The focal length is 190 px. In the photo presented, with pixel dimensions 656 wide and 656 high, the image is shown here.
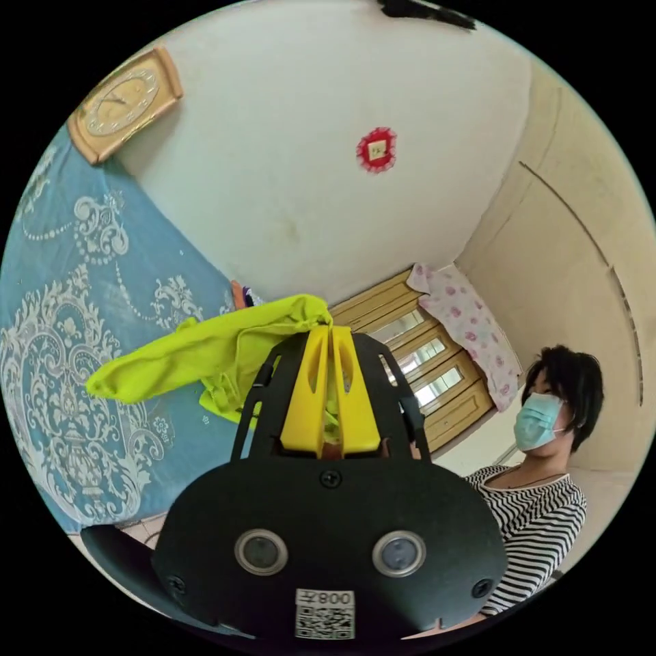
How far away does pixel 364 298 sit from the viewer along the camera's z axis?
2.354 metres

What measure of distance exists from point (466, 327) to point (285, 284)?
2.126 meters

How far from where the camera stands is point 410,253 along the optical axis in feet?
6.698

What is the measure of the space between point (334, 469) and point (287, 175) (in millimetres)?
1189

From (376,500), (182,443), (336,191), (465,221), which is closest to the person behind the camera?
(376,500)

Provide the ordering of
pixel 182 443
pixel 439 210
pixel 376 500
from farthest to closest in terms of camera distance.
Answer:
1. pixel 439 210
2. pixel 182 443
3. pixel 376 500

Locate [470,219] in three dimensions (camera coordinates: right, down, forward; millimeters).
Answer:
(1748, -1429, 1752)

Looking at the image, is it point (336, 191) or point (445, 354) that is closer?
point (336, 191)

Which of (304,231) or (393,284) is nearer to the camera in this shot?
(304,231)

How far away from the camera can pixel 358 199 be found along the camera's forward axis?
1.140 meters

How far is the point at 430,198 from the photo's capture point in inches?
51.15

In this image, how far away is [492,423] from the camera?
5.109ft

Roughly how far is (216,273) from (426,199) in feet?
5.744

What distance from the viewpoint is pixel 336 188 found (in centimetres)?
99.6

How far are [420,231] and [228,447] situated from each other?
2.262 m

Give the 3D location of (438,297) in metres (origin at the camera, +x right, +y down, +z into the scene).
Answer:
(1.357, -0.465, 2.163)

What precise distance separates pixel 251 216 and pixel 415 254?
1.901m

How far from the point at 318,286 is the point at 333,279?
174mm

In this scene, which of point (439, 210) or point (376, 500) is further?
point (439, 210)

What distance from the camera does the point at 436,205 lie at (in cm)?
139.4

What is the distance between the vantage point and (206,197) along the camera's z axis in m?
0.699

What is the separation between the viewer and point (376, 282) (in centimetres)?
238.8

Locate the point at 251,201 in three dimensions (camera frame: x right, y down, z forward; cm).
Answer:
(-43.4, -72.8, 85.5)
